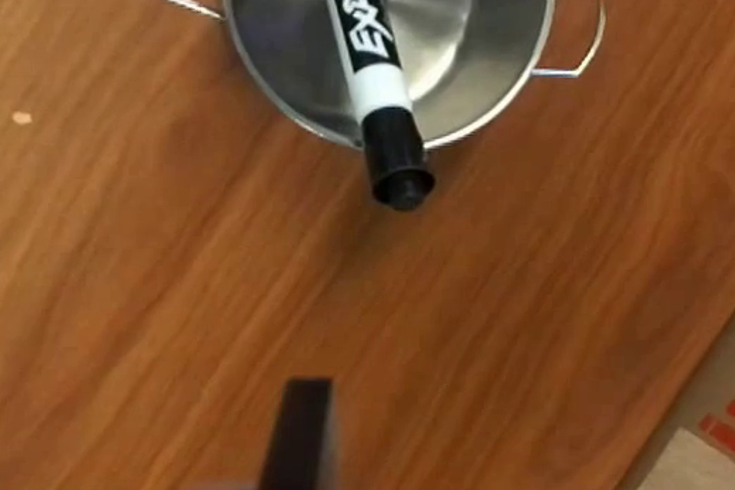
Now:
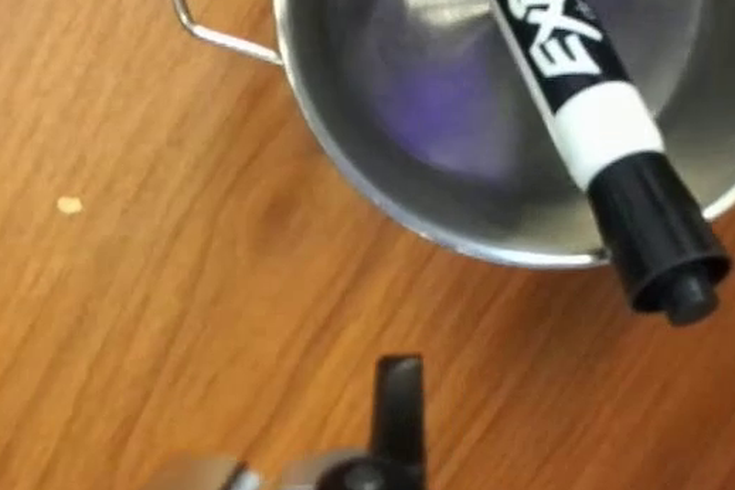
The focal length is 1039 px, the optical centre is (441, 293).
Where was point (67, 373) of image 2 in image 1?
[13, 245]
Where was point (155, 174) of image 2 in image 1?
[88, 98]
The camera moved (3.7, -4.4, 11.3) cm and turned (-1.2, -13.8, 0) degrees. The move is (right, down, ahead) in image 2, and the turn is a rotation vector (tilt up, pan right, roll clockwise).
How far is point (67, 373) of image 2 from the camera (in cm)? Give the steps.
In image 1: (13, 245)
Lens distortion: small
Without the rotation = (13, 245) rotated by (1.2, 13.8, 0) degrees = (284, 227)
Disparity in x = 284 - 67 = 217 px
Pixels from centre = 284 - 441 = -157 px
Depth = (focal length * move right - pixels from centre * move ahead) / disparity = (1039 * 3.7 - (-157) * 11.3) / 217 = (3844.3 - (-1774.1)) / 217 = 5618.4 / 217 = 25.9 cm
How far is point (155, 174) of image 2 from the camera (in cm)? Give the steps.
In image 1: (88, 98)
Lens distortion: small
Without the rotation = (88, 98) rotated by (1.2, 13.8, 0) degrees = (350, 86)
Disparity in x = 350 - 155 = 195 px
Pixels from centre = 350 - 441 = -91 px
Depth = (focal length * move right - pixels from centre * move ahead) / disparity = (1039 * 3.7 - (-91) * 11.3) / 195 = (3844.3 - (-1028.3)) / 195 = 4872.6 / 195 = 25.0 cm
